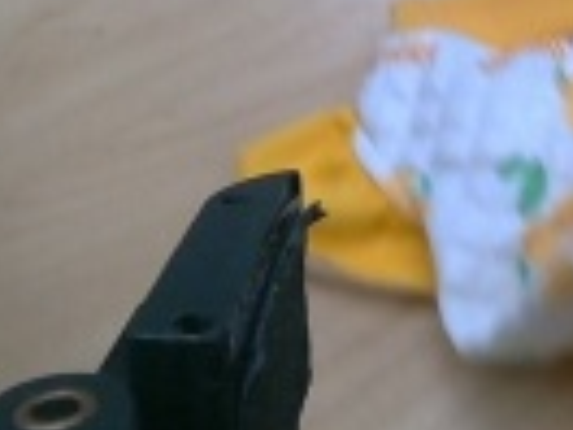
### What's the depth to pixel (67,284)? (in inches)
10.2 in.

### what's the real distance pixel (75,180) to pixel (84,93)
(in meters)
0.036 m.

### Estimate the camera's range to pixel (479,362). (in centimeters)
22.2 cm.

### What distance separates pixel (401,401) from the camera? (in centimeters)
22.1 cm.

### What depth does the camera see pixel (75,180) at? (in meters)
0.283 m.

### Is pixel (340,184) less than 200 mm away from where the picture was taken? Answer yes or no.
No.

